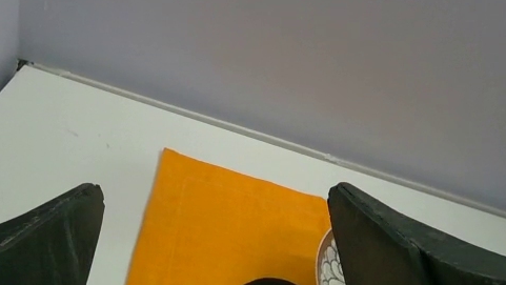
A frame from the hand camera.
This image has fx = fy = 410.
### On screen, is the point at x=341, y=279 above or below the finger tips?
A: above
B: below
B

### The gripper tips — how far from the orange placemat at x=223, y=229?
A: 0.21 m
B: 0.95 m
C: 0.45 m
C

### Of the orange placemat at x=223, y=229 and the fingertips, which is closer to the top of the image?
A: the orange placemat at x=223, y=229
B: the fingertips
B

